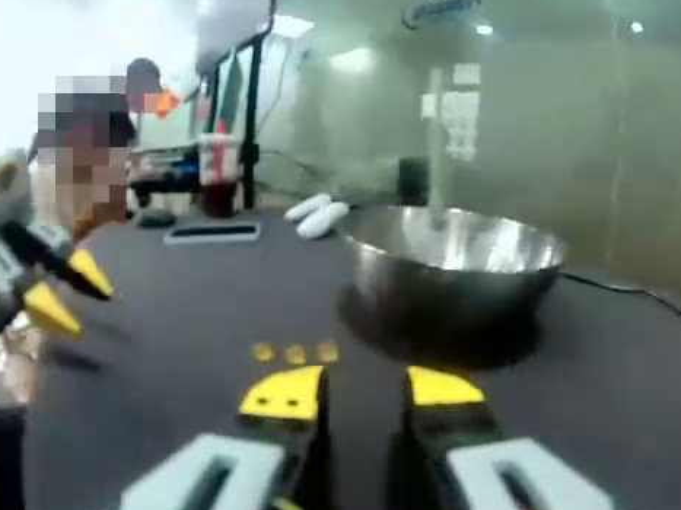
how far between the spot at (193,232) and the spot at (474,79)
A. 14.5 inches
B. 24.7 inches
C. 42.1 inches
B
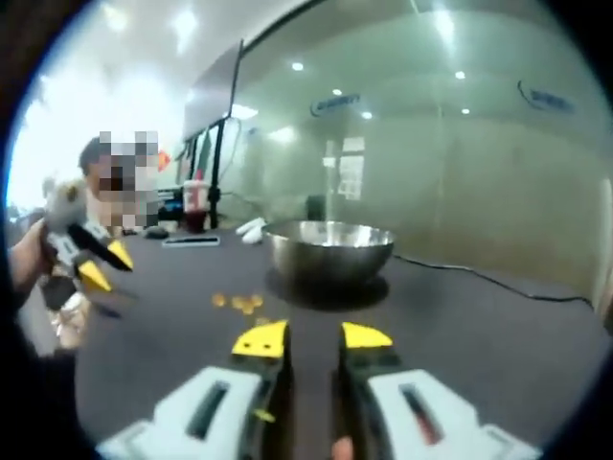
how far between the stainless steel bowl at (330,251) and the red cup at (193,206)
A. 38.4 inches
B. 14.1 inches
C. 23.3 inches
C
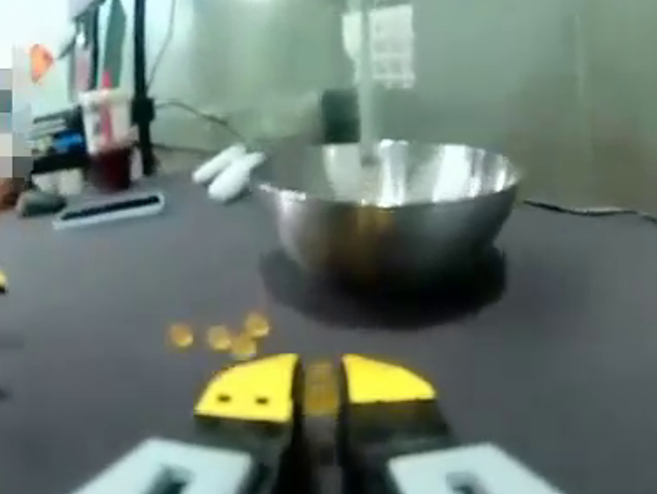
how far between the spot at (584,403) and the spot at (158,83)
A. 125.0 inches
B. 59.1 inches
B
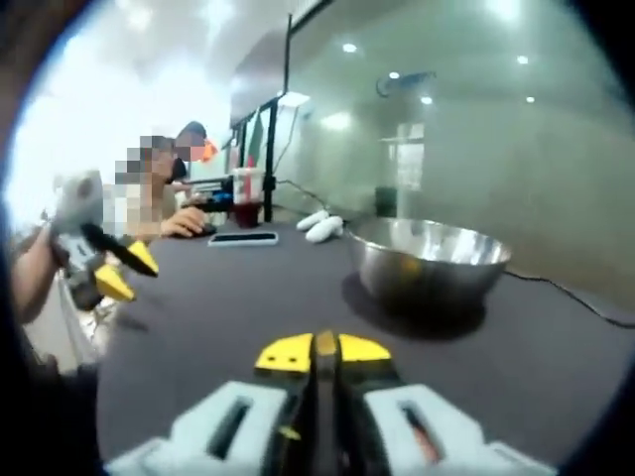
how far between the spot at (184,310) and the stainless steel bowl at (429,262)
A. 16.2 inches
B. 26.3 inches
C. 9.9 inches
C
